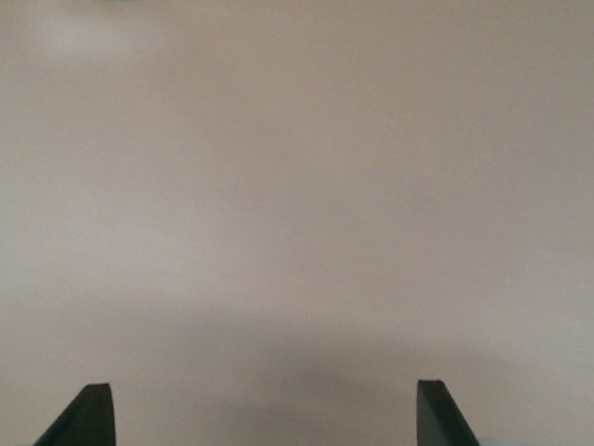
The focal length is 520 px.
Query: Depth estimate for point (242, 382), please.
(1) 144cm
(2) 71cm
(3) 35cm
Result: 3
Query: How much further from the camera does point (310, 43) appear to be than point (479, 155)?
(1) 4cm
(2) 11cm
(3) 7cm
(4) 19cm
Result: 3
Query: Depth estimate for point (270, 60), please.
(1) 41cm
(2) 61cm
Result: 1
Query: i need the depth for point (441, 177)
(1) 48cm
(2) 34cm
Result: 2
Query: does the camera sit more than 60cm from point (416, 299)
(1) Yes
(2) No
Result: 2
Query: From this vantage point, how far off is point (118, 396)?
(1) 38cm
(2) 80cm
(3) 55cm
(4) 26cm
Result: 1
